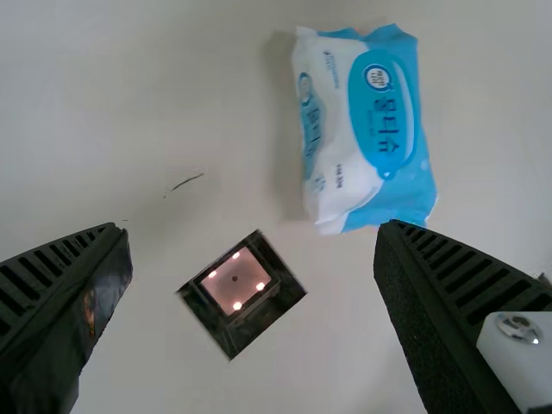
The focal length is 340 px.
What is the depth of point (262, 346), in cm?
22.8
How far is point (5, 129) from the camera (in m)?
0.208
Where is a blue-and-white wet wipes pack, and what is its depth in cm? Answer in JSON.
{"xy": [366, 172], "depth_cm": 19.6}
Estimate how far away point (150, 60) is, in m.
0.228
